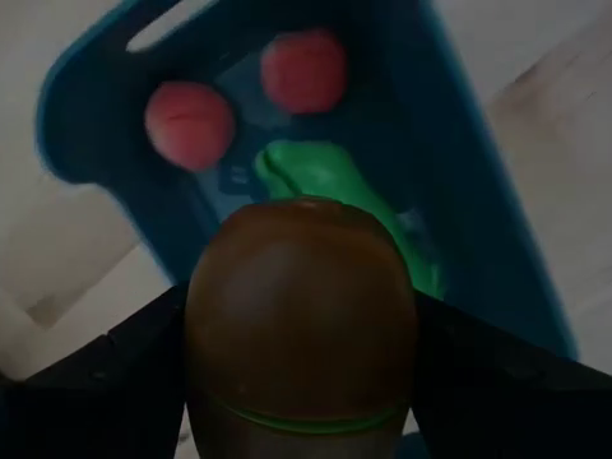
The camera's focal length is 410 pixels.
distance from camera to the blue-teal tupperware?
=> I'd say 145 mm.
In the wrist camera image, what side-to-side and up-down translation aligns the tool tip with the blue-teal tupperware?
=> 44 mm right and 42 mm up.
